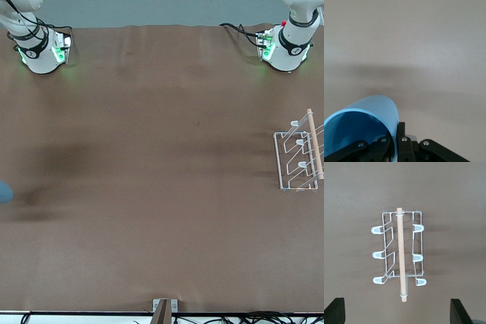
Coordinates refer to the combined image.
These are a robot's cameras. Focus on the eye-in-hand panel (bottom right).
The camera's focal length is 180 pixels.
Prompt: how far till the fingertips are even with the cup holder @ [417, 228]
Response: Approximately 36.9 centimeters.

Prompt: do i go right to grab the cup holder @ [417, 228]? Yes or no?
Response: Yes.

